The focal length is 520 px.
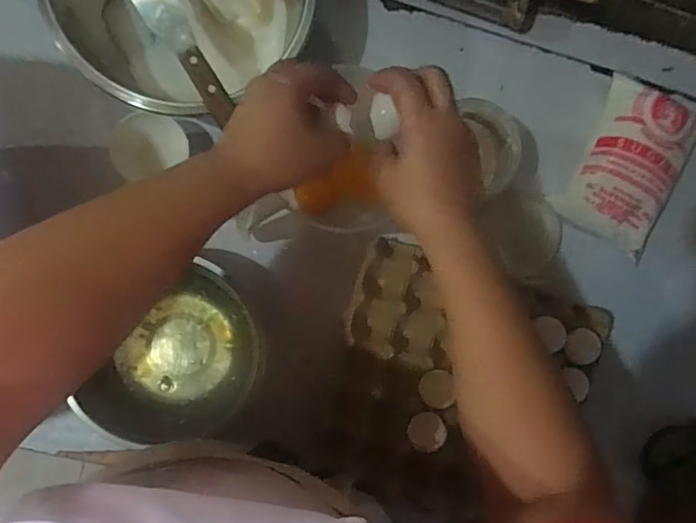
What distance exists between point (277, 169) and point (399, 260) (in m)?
0.238

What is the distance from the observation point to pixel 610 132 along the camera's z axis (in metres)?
0.609

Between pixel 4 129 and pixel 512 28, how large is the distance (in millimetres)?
607

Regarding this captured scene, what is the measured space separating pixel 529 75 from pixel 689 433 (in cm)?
49.6

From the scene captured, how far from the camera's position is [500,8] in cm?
63.2

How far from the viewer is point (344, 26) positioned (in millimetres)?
648

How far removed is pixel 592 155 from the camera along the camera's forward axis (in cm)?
61.3

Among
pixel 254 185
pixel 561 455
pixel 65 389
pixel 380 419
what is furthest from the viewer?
pixel 380 419

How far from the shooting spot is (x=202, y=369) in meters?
0.607

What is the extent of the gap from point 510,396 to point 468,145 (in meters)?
0.192

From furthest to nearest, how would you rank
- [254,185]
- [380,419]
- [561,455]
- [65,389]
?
[380,419] → [254,185] → [561,455] → [65,389]

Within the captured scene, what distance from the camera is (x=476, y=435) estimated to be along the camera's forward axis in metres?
0.375

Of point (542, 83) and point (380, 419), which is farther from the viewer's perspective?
point (542, 83)

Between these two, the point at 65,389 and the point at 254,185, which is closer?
the point at 65,389

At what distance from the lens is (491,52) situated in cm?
65.7

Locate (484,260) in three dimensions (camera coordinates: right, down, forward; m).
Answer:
(0.105, 0.001, 0.395)

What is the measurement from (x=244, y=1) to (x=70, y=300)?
1.346 feet

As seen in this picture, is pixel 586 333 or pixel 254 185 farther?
pixel 586 333

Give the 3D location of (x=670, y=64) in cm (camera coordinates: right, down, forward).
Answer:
(41.0, -24.7, 66.9)

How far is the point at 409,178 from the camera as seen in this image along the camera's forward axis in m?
0.411

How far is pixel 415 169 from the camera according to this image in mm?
408

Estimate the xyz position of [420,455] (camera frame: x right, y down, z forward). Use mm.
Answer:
(82, 220, 564)

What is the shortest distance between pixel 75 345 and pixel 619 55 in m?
0.688
